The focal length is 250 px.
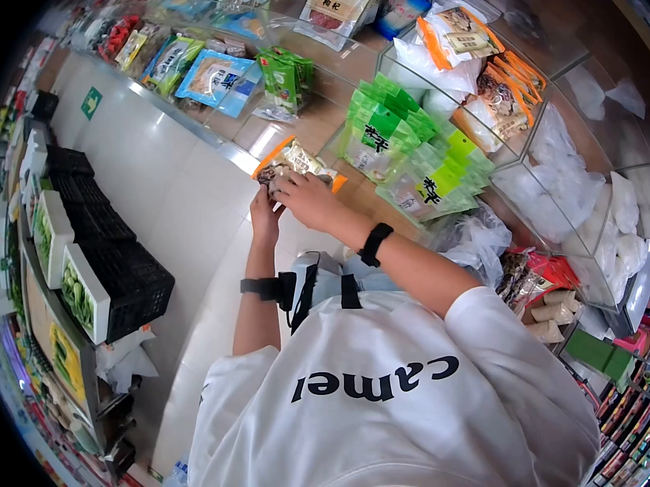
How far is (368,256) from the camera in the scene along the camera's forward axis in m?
0.342

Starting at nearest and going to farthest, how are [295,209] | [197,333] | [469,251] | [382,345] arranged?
[382,345] < [295,209] < [469,251] < [197,333]

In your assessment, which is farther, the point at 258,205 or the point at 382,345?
the point at 258,205

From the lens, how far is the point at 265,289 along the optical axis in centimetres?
38.7

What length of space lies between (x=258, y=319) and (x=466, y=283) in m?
0.308

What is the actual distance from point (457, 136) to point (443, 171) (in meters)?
0.078

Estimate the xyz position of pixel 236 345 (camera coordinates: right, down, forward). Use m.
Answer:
(-0.144, 0.161, 0.359)

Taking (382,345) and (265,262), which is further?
(265,262)

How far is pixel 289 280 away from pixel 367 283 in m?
0.211

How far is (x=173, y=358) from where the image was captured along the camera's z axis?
1.504 meters

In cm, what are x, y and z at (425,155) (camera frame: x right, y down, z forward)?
(17.7, -15.9, 40.4)

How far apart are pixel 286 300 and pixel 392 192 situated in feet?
1.217

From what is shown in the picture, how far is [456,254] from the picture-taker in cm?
49.1

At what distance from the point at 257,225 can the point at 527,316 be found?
85.5 cm

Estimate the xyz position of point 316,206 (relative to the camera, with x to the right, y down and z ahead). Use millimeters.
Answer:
(-13, -56, 375)

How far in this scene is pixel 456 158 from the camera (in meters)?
0.417

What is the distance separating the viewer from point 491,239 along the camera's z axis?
0.477 metres

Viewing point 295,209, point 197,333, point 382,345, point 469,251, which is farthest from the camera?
point 197,333

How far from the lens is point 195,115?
652 millimetres

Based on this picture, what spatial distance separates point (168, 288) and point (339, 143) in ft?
4.644

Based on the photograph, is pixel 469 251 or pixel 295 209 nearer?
pixel 295 209

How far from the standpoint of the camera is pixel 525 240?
0.545 metres

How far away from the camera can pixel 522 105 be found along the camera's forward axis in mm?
308
